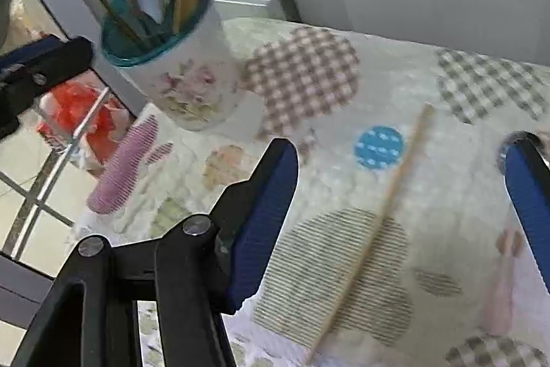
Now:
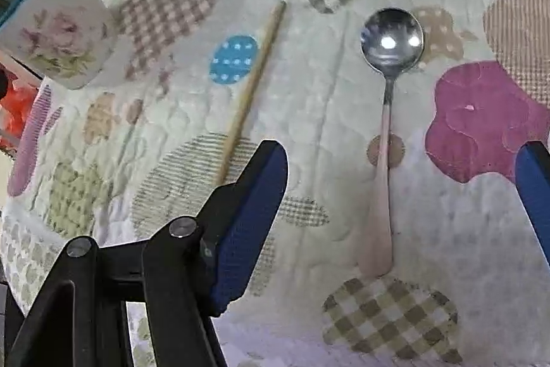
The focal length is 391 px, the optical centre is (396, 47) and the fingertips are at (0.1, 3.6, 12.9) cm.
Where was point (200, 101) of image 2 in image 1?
[345, 178]
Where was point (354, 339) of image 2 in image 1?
out of view
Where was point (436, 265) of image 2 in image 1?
[538, 330]
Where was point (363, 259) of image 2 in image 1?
[485, 323]
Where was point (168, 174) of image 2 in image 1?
[307, 237]
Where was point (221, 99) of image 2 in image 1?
[367, 181]
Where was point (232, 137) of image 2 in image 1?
[380, 217]
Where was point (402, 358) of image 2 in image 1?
out of view
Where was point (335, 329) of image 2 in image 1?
out of view
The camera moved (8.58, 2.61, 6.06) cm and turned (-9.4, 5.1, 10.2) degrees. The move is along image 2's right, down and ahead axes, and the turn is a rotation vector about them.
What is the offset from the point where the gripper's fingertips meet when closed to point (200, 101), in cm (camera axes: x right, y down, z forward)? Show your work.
In image 1: (345, 178)
Lens distortion: too large to triangulate
Estimated depth ≈ 25.3 cm
Right of the camera ≈ -14.0 cm
Down from the camera ≈ 3.8 cm
Offset = (right, down, depth) - fingertips = (-14.0, 3.8, 25.3) - (0.1, 3.6, 12.9) = (-14.1, 0.2, 12.4) cm
Between the fingers? no
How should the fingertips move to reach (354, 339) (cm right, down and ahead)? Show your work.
In image 1: out of view, so can't triangulate
Estimated depth ≈ 15.9 cm
Right of the camera ≈ -2.1 cm
Down from the camera ≈ 15.0 cm
Offset = (right, down, depth) - fingertips = (-2.1, 15.0, 15.9) - (0.1, 3.6, 12.9) = (-2.2, 11.4, 3.0) cm
Between the fingers? no
